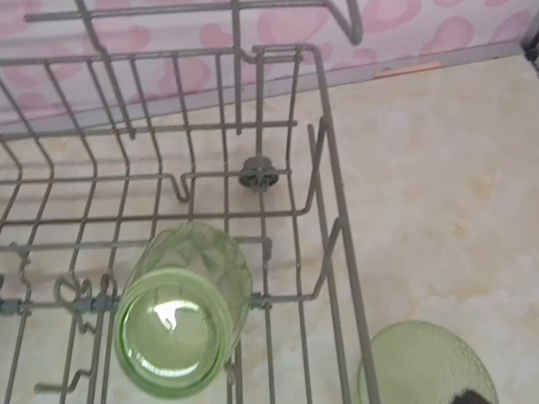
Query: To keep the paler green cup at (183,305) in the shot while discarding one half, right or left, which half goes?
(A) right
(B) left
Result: (A) right
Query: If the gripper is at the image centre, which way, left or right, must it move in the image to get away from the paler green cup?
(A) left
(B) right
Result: (B) right
